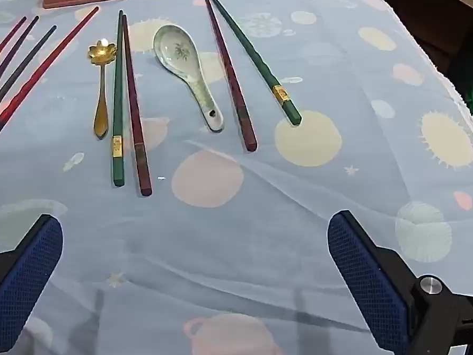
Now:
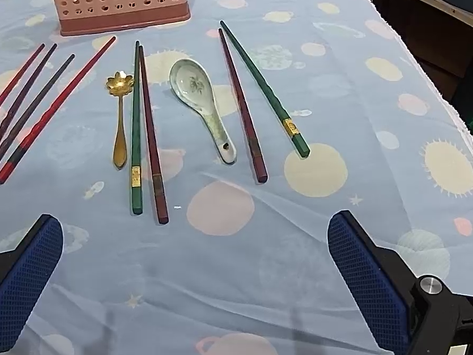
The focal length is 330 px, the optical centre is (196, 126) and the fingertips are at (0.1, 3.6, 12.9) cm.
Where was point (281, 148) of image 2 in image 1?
[271, 115]
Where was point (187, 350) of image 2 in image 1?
[174, 333]
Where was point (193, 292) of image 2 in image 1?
[179, 269]
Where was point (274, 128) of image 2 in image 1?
[263, 95]
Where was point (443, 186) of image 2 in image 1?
[441, 158]
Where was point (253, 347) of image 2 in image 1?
[245, 329]
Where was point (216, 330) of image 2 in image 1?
[204, 310]
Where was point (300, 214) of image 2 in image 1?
[292, 185]
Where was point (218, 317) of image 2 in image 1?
[207, 296]
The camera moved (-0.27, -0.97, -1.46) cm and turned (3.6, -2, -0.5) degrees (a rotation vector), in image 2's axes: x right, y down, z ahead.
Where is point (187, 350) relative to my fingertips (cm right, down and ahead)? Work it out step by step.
Same point in image 1: (174, 333)
Lens distortion: too large to triangulate
Depth ≈ 15.6 cm
Right of the camera ≈ -0.5 cm
Down from the camera ≈ 12.7 cm
Offset = (right, down, depth) − fingertips = (-0.5, 12.7, 15.6) − (0.1, 3.6, 12.9) = (-0.6, 9.1, 2.7) cm
Is that point where the fingertips would close? no
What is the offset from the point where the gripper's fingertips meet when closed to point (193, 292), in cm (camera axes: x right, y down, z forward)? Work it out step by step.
Same point in image 1: (179, 269)
Lens distortion: too large to triangulate
Depth ≈ 18.4 cm
Right of the camera ≈ -0.2 cm
Down from the camera ≈ 10.1 cm
Offset = (right, down, depth) − fingertips = (-0.2, 10.1, 18.4) − (0.1, 3.6, 12.9) = (-0.3, 6.5, 5.5) cm
Is that point where the fingertips would close? no
